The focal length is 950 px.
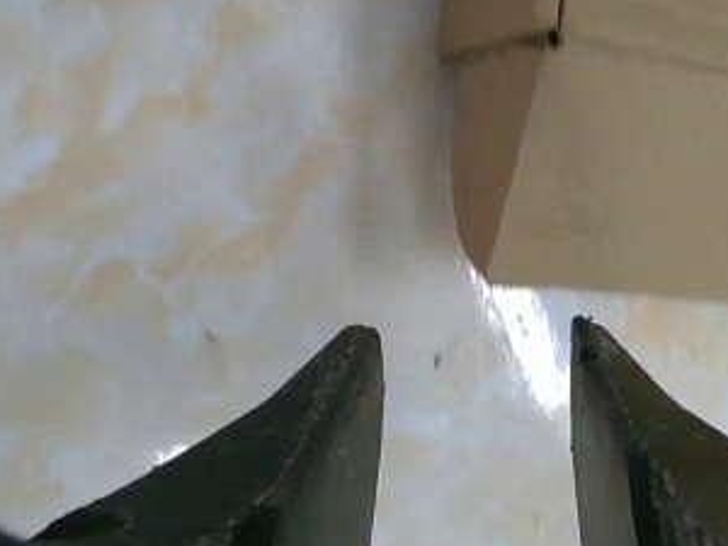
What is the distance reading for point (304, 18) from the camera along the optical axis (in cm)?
21.1

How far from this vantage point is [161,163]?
0.206 metres

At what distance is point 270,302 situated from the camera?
21.6cm

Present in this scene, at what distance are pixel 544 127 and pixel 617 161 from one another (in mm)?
18

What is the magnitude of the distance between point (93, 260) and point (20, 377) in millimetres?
28

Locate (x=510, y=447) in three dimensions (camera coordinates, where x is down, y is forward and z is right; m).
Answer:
(0.044, 0.238, 0.037)

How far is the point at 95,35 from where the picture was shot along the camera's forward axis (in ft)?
0.654

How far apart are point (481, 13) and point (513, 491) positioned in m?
0.119

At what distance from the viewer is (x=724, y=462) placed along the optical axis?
0.290 feet

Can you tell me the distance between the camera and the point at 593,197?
18.7 centimetres

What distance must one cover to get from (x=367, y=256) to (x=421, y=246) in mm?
13

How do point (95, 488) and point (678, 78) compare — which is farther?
point (95, 488)

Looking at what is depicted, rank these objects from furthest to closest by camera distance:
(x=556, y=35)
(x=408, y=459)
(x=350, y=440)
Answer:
(x=408, y=459) → (x=556, y=35) → (x=350, y=440)

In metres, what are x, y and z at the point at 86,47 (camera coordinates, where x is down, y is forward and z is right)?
(-0.046, 0.199, -0.056)

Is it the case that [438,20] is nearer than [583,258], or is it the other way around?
[583,258]

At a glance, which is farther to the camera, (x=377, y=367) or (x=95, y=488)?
(x=95, y=488)

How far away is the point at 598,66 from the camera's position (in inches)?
6.96

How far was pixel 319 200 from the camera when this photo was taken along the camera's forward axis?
8.54 inches

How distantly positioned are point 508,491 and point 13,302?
0.408 ft

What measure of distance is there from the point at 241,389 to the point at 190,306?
2.2cm

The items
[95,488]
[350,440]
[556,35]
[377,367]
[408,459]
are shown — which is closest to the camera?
[350,440]

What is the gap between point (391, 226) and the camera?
22.3 centimetres

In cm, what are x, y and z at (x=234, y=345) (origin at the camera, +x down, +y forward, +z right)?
(1.6, 21.5, -2.8)
